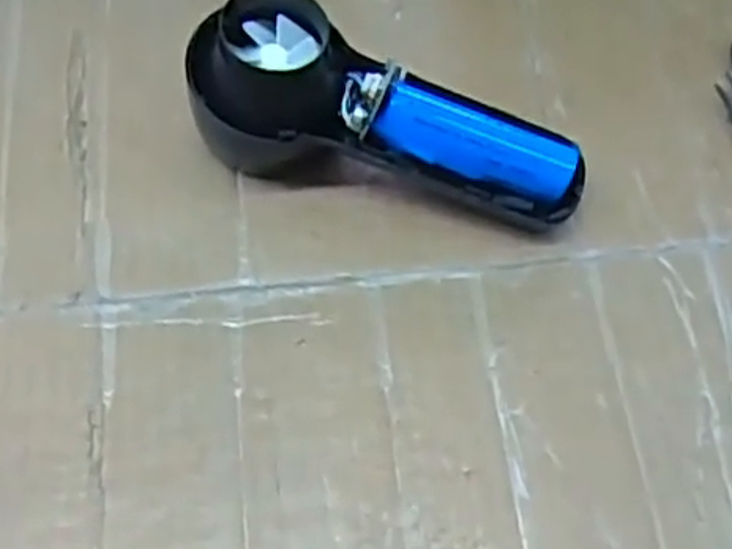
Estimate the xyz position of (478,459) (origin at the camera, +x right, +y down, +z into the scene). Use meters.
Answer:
(0.038, 0.063, 0.306)

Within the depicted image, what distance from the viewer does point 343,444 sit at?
1.014ft

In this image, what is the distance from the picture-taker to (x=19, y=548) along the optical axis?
290 millimetres

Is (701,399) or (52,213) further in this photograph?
(52,213)

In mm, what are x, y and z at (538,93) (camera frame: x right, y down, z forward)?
(72, -75, 384)

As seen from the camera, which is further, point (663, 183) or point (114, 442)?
point (663, 183)

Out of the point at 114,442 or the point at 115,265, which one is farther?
the point at 115,265

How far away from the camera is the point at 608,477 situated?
304mm

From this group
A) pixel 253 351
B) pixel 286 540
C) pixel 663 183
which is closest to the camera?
pixel 286 540

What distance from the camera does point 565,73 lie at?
1.282 feet

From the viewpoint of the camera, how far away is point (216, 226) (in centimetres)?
35.1

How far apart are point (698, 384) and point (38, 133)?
0.885 ft

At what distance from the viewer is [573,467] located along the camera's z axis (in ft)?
1.001

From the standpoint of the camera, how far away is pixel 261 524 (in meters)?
0.295

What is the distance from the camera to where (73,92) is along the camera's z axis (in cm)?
38.0

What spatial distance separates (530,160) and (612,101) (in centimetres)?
7.4

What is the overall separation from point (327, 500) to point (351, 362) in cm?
5.1

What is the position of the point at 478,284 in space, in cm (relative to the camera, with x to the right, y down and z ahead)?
(4.2, 0.4, 33.9)

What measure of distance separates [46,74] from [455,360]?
20.6 cm

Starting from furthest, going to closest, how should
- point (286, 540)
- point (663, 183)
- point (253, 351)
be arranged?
point (663, 183)
point (253, 351)
point (286, 540)

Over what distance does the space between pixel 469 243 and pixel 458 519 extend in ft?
0.349

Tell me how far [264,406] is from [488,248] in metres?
0.104

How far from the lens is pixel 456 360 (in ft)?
1.064
